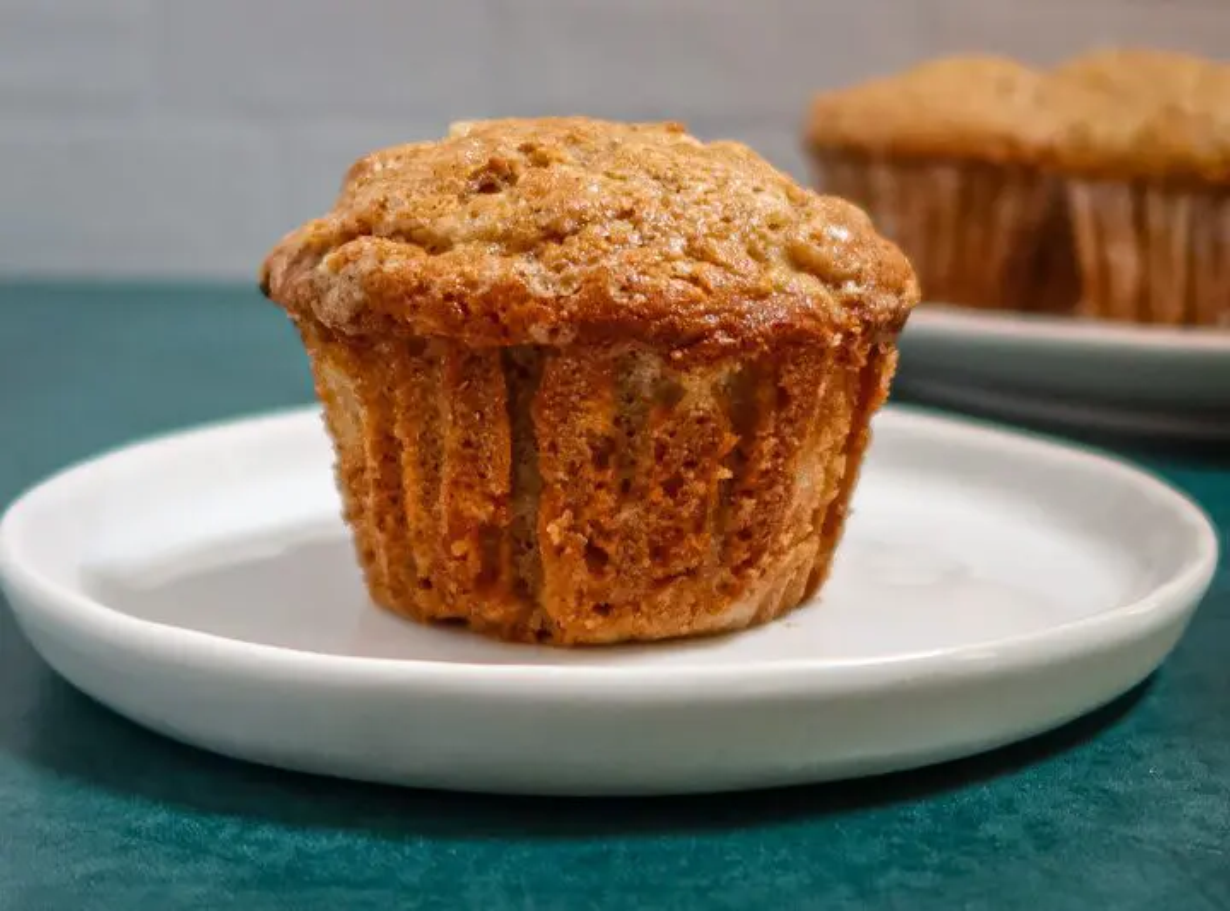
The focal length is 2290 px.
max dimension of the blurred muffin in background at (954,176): 6.8 cm
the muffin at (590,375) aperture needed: 7.5 cm
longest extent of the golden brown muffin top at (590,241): 7.3 cm
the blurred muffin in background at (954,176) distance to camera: 51.4 cm
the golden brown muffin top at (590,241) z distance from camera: 26.6 cm
